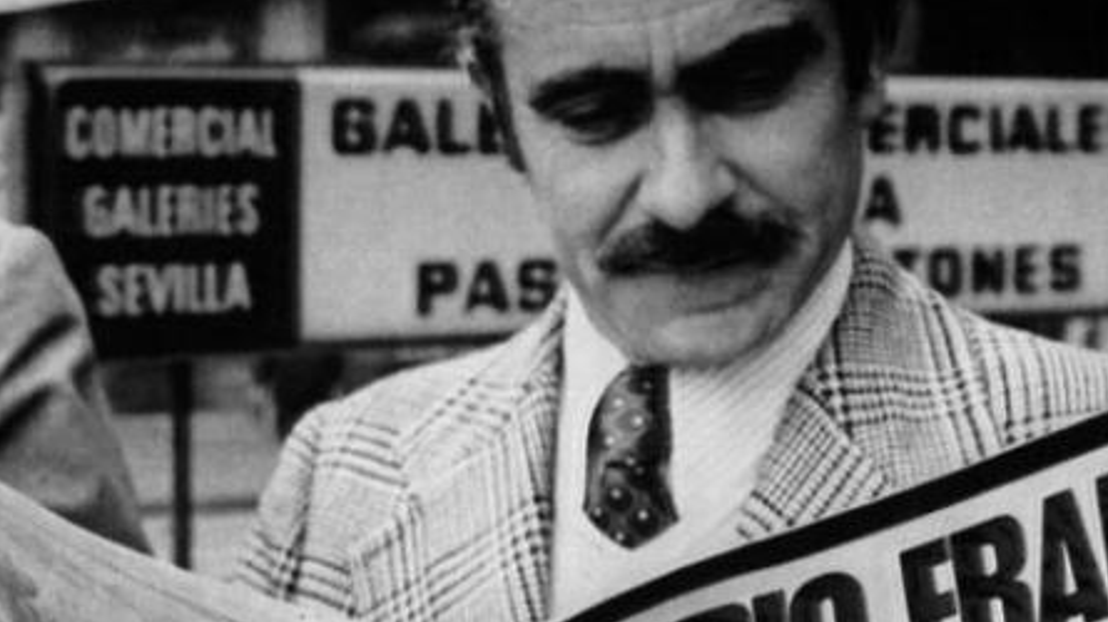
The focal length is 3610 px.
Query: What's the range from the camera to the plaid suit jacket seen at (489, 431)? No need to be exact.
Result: 180cm
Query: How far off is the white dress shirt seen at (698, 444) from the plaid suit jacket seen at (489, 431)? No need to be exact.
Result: 12cm
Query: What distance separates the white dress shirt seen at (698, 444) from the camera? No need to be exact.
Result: 174cm
